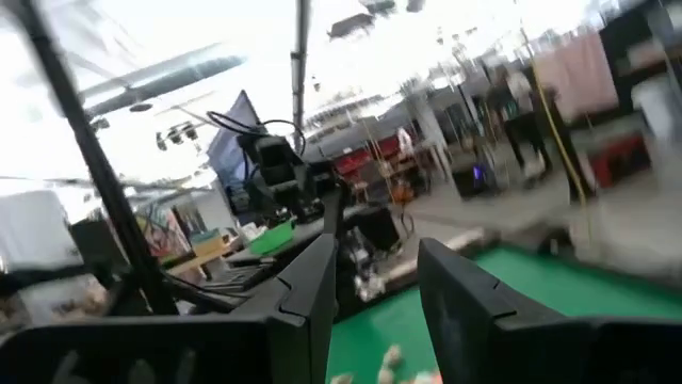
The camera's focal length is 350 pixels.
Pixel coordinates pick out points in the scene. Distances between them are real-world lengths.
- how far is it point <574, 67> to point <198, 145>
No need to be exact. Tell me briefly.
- 15 feet or so.
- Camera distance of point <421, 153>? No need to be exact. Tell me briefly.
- 17 feet, roughly.
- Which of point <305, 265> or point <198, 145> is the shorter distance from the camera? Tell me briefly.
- Point <305, 265> is nearer the lens.
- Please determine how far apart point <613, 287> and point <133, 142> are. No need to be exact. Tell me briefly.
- ~17 feet
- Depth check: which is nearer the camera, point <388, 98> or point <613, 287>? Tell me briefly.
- Point <613, 287>, it seems.
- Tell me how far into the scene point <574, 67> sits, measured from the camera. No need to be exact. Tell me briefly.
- About 11 feet from the camera.
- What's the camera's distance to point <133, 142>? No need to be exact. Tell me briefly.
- Somewhere near 14 feet.
